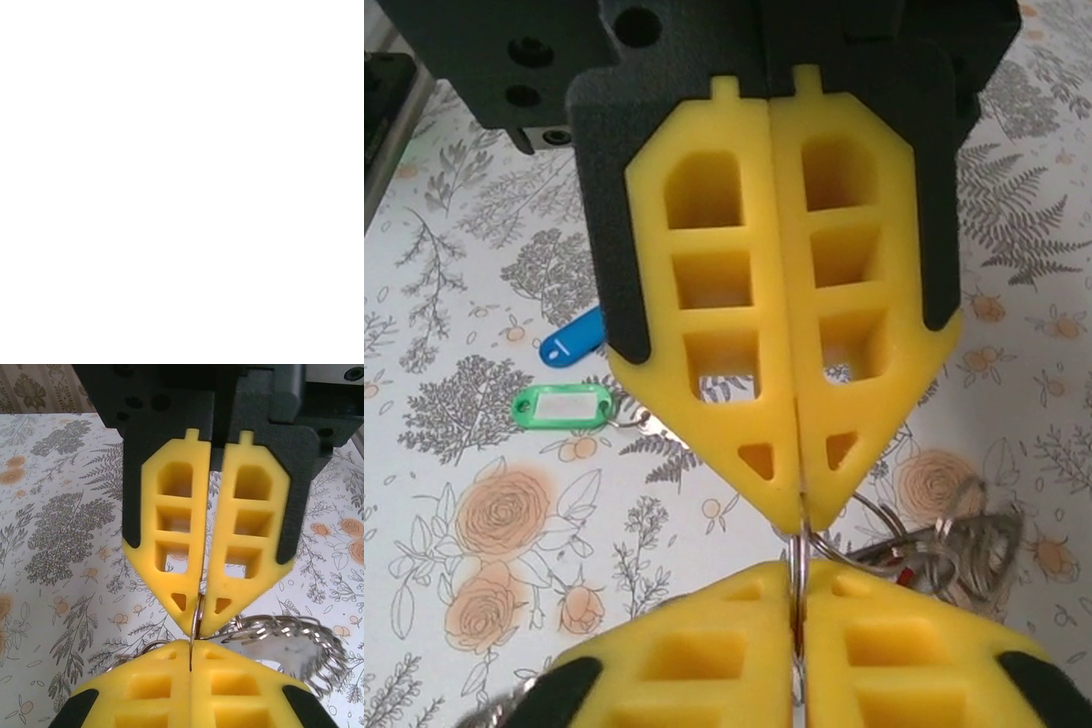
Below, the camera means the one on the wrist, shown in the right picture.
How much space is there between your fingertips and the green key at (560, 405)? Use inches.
approx 8.8 in
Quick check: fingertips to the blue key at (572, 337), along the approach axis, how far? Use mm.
213 mm forward.
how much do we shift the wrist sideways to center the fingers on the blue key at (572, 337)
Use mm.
111 mm to the left.
